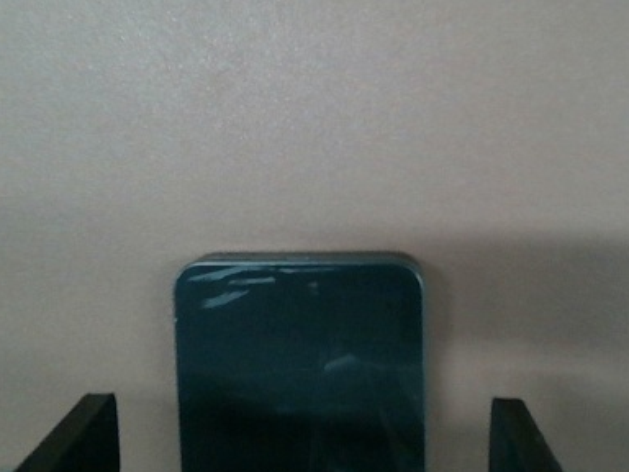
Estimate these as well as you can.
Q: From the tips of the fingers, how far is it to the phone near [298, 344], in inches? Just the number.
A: 0.8
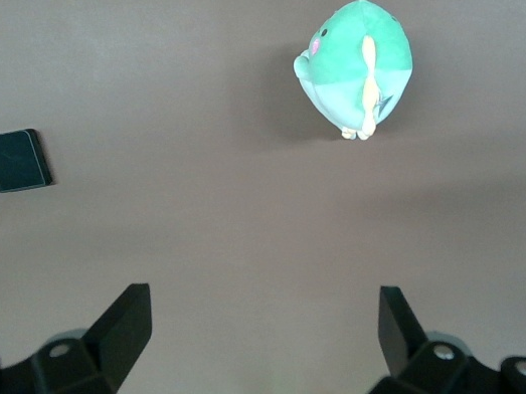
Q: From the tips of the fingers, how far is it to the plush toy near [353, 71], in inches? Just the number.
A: 9.9
